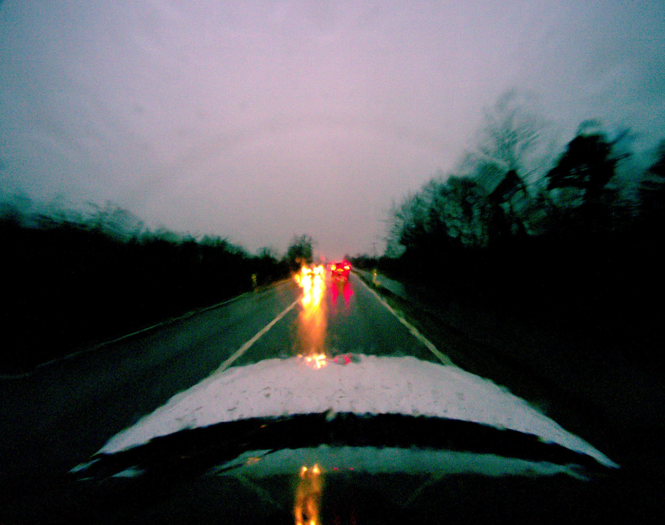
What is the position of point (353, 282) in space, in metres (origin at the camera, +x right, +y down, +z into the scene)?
(1.41, 1.81, 20.85)

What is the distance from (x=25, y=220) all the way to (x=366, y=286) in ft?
67.6

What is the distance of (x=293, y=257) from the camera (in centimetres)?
5032

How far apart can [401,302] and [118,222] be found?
29.8 meters

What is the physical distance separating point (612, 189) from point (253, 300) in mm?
38069

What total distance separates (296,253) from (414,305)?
42482 mm

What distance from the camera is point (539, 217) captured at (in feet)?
48.6

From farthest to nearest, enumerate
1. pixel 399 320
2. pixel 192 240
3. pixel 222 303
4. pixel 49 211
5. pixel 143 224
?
pixel 192 240 → pixel 143 224 → pixel 49 211 → pixel 222 303 → pixel 399 320

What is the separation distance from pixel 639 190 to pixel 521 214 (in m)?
18.4

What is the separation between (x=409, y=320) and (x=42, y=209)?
88.7 ft

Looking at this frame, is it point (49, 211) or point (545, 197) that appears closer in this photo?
point (545, 197)

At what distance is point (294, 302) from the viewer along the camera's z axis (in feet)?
31.7

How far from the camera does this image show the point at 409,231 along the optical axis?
3393cm

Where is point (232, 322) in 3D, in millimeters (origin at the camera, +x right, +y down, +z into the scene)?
(-2849, 1662, 6769)

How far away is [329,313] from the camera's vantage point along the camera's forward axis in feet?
23.8

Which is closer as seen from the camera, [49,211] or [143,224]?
[49,211]

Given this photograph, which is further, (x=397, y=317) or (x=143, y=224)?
(x=143, y=224)

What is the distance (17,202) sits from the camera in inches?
686

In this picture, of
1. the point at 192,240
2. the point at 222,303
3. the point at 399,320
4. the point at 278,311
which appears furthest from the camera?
the point at 192,240

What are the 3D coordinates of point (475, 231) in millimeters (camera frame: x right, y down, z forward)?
(12218, -2584, 21982)

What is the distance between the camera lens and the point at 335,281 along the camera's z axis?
21.0 metres

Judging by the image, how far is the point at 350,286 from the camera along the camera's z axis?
20927mm

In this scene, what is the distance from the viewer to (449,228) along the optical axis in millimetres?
21421
